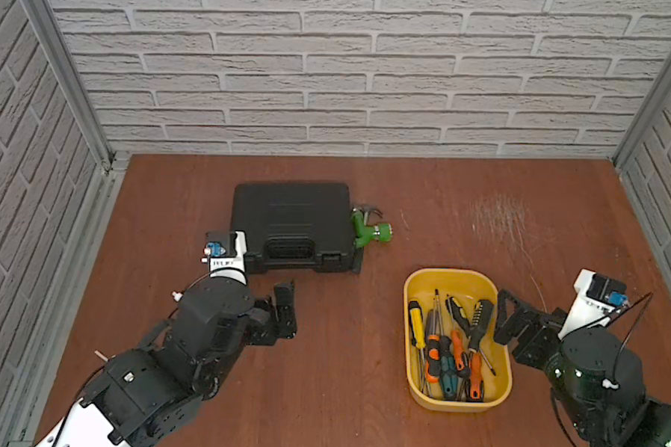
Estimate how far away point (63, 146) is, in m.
1.099
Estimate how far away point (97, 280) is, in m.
1.033
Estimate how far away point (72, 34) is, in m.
1.032
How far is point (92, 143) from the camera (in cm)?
122.2
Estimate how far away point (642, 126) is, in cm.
116.5
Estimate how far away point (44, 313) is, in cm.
103.1
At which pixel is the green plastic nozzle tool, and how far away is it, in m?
(365, 234), 1.066 m
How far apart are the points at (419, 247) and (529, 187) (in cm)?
30.5
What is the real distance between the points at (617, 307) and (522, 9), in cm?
61.3
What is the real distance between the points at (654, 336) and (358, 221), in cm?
57.3
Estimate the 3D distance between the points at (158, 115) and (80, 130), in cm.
16.7
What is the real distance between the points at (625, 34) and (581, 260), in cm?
44.1
